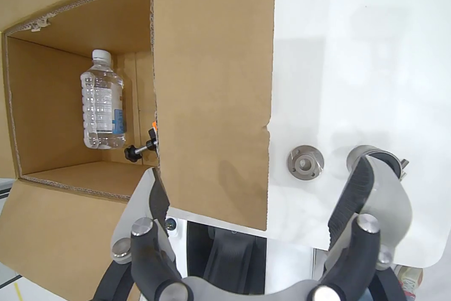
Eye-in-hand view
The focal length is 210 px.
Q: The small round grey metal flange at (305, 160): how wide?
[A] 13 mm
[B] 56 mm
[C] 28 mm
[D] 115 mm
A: [B]
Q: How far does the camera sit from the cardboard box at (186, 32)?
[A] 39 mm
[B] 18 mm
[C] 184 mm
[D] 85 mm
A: [C]
